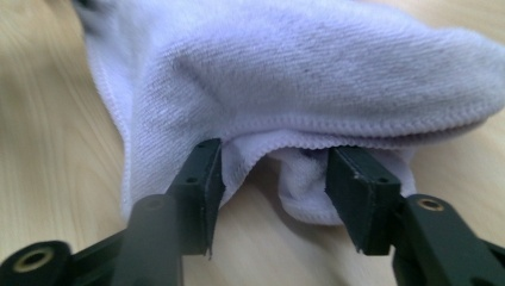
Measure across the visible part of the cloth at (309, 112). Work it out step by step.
Real size ≈ 16.4 cm
Endpoints: (110, 112), (494, 112)
Apparent size = 494 - 110 = 384 px
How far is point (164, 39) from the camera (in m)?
0.086
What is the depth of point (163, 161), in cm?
9.5
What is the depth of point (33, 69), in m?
0.222
